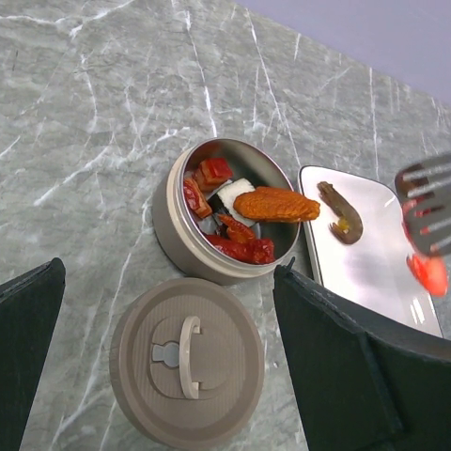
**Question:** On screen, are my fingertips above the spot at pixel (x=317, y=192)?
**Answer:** No

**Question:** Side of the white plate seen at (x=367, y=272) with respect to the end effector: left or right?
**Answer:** Right

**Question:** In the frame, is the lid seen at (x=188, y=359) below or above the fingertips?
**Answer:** Below

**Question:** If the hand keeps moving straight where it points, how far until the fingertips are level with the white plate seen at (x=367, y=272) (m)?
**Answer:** 0.129 m

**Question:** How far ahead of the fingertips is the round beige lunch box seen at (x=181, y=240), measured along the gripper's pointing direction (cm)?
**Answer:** 8.0 cm

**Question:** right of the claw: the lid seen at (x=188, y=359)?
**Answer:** Yes

